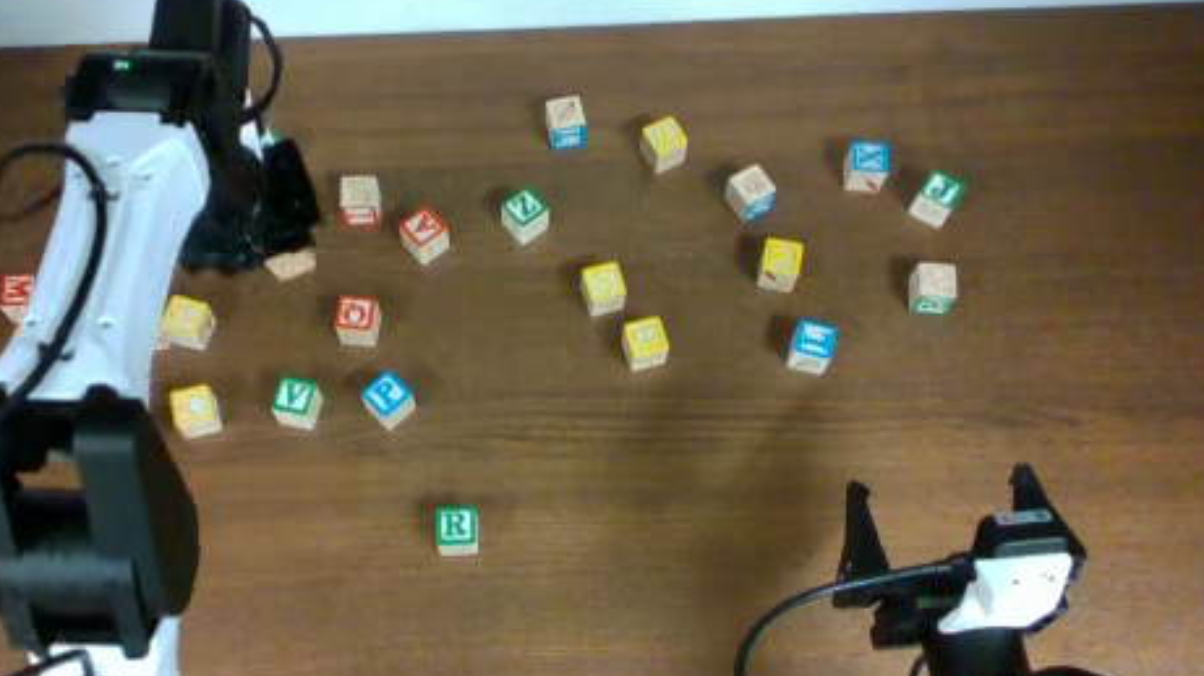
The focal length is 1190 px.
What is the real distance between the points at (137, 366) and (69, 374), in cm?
3.5
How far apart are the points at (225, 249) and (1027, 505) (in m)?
0.55
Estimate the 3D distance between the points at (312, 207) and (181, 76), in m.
0.18
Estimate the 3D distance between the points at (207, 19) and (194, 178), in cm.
13.4
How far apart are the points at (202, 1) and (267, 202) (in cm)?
13.6
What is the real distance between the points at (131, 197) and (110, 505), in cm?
16.1
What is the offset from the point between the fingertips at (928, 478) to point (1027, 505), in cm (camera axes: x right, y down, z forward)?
5.2, 1.4, -3.0
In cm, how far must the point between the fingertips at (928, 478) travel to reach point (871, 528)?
6.9
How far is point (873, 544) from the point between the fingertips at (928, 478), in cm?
7.9
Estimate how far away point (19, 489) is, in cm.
56.8
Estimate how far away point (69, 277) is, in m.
0.56
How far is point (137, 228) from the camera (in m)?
0.58
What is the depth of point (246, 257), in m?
0.82
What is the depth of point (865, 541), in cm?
72.5
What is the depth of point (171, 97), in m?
0.63
